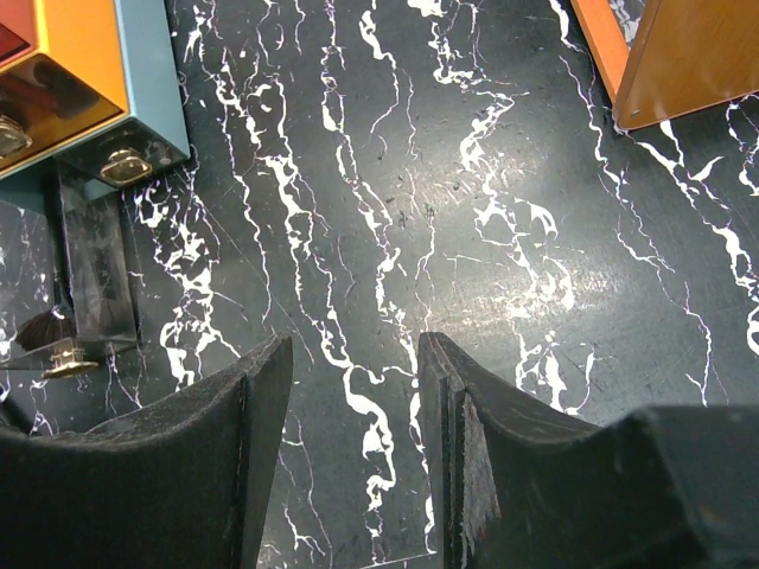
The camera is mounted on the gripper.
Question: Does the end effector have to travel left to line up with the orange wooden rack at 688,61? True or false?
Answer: False

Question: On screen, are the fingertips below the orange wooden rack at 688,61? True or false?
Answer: True

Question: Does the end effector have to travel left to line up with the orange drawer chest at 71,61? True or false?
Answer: True

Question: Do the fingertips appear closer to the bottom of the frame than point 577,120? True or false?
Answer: True

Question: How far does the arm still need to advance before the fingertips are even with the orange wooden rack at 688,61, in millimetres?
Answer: Approx. 182 millimetres

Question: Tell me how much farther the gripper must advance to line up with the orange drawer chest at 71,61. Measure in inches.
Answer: Approx. 9.2 inches

